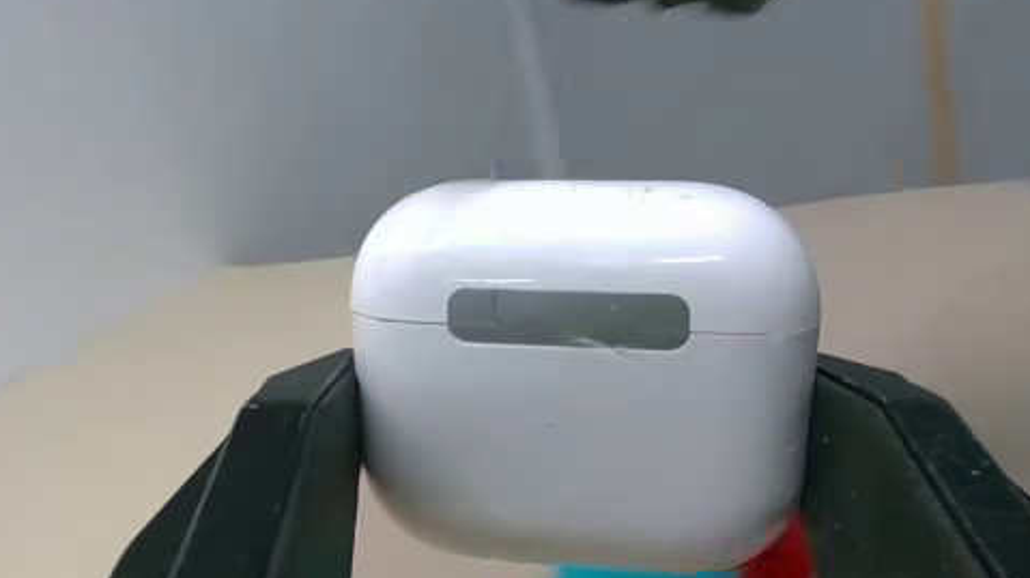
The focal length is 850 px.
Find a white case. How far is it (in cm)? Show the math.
Position in the image: (588, 353)
Edge pixels: (358, 372), (812, 379)
Apparent size = sqrt((812 - 358)**2 + (379 - 372)**2) = 454 px
Actual size ~ 4.7 cm
Depth = focal length * actual size / apparent size = 850 * 4.7 / 454 = 8.8 cm
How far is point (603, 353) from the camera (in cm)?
8.7
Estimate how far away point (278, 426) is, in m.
0.08
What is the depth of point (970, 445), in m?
0.07
